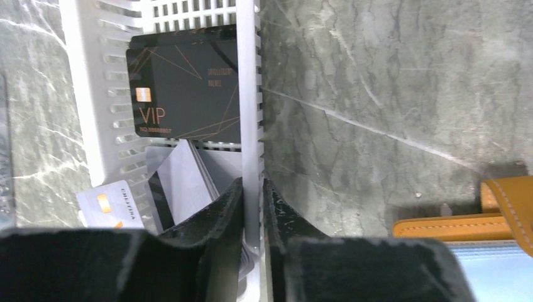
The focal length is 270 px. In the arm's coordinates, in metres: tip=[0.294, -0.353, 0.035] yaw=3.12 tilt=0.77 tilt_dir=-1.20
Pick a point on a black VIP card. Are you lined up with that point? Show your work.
Black VIP card: pixel (183, 77)
Going straight down, the gripper lands at: (267, 174)
Error right in the image ≈ -0.044 m
Error up in the image ≈ 0.058 m
Image right, in the arm's axes = (cos(yaw), sin(yaw)) = (cos(3.12), sin(3.12)) = (-1.000, 0.022)
Image up, in the arm's axes = (-sin(yaw), cos(yaw)) = (-0.022, -1.000)
Move = error right · image right + error up · image up = -0.044 · (-1.000, 0.022) + 0.058 · (-0.022, -1.000) = (0.043, -0.059) m
Goal = tip + move = (0.294, -0.353) + (0.043, -0.059) = (0.337, -0.412) m
Length of the move = √(0.043² + (-0.059)²) = 0.073 m
Lined up (within 0.02 m)? 0.073 ≥ 0.02, so no
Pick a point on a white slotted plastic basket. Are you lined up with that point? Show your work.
White slotted plastic basket: pixel (102, 22)
Going straight down, the gripper lands at: (267, 174)
Error right in the image ≈ -0.090 m
Error up in the image ≈ 0.089 m
Image right, in the arm's axes = (cos(yaw), sin(yaw)) = (cos(3.12), sin(3.12)) = (-1.000, 0.022)
Image up, in the arm's axes = (-sin(yaw), cos(yaw)) = (-0.022, -1.000)
Move = error right · image right + error up · image up = -0.090 · (-1.000, 0.022) + 0.089 · (-0.022, -1.000) = (0.088, -0.091) m
Goal = tip + move = (0.294, -0.353) + (0.088, -0.091) = (0.382, -0.444) m
Length of the move = √(0.088² + (-0.091)²) = 0.127 m
Lined up (within 0.02 m)? 0.127 ≥ 0.02, so no
